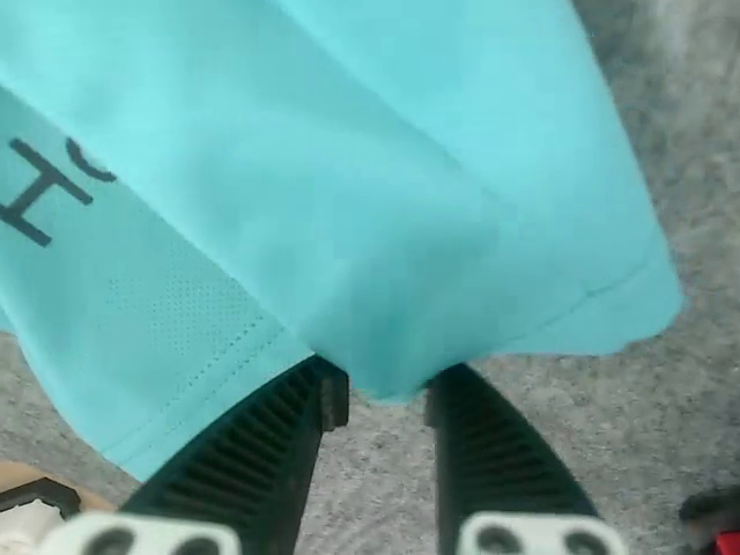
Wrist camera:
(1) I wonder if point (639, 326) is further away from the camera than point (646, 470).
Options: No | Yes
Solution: No
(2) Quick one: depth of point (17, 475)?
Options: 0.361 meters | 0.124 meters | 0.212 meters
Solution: 0.212 meters
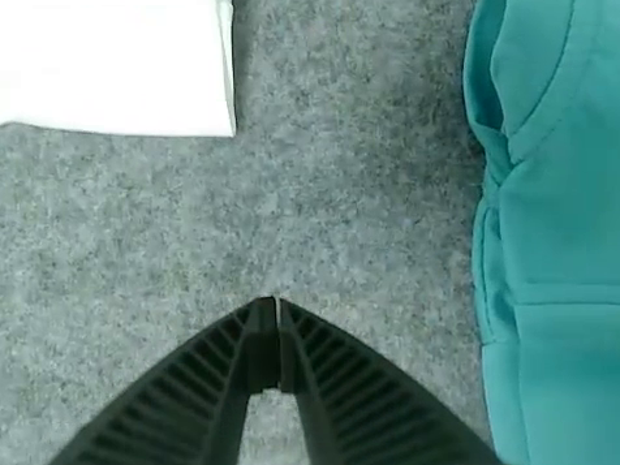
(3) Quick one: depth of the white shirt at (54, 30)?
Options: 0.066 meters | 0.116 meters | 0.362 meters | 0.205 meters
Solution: 0.205 meters
